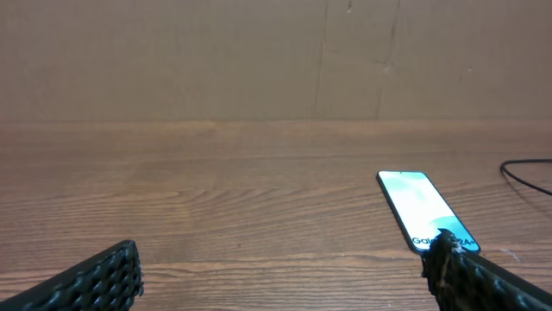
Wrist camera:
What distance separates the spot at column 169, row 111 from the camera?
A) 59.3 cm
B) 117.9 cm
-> A)
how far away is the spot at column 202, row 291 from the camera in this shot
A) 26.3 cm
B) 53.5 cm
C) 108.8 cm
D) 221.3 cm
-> A)
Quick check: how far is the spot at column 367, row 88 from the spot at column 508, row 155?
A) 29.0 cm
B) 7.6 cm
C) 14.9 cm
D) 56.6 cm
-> A)
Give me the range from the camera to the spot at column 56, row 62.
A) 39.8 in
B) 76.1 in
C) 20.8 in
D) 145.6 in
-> C)
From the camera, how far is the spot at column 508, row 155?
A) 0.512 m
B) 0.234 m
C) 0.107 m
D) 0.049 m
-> A)
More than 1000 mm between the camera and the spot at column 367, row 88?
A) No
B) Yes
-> A)
